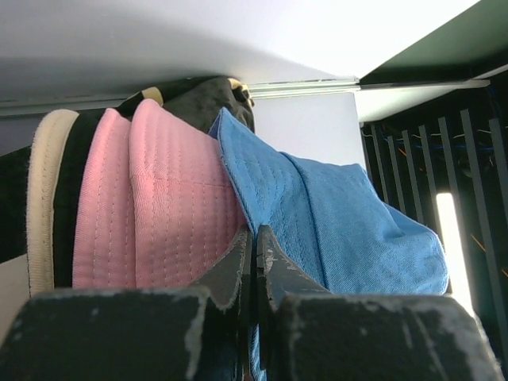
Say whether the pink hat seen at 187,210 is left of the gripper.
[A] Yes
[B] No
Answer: [A]
